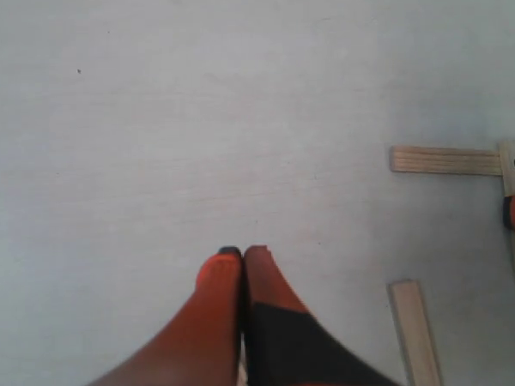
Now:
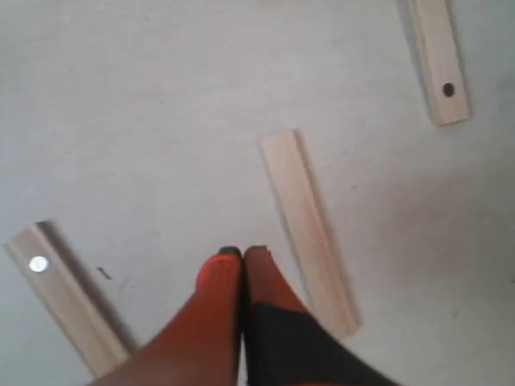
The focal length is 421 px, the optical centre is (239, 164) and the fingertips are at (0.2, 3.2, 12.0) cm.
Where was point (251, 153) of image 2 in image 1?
[383, 295]
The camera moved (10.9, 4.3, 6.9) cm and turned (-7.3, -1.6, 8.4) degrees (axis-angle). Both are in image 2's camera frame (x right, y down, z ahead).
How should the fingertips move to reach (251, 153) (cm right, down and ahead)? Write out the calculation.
Match in image 1: (383, 295)
Lens distortion: small
Without the rotation = (383, 295) rotated by (7.3, 1.6, -8.4) degrees = (406, 217)
Parallax in x = 406 - 251 = 155 px
Pixels from centre = 406 - 239 = 167 px
Depth = (focal length * move right - pixels from centre * move ahead) / parallax = (421 * 10.9 - 167 * 6.9) / 155 = (4588.9 - 1152.3) / 155 = 3436.6 / 155 = 22.2 cm
Right of the camera = (x - centre x) * depth / focal length = (251 - 239) * 22.2 / 421 = 0.6 cm
Down from the camera = (y - centre y) * depth / focal length = (153 - 164) * 22.2 / 421 = -0.6 cm
Offset = (right, down, depth) - fingertips = (0.6, -0.6, 22.2) - (0.2, 3.2, 12.0) = (0.4, -3.8, 10.2) cm
If I closed now, would that point be between the fingertips? no
